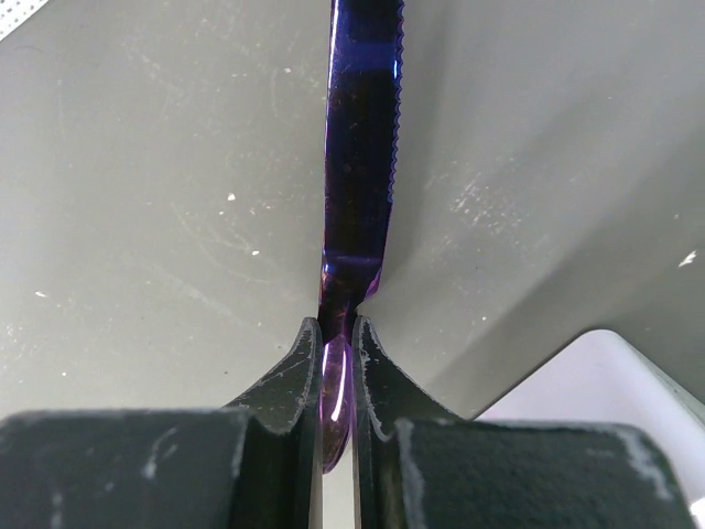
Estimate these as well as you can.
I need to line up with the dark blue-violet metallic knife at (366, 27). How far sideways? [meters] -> right 0.007
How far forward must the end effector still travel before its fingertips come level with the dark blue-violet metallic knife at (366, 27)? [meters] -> 0.029
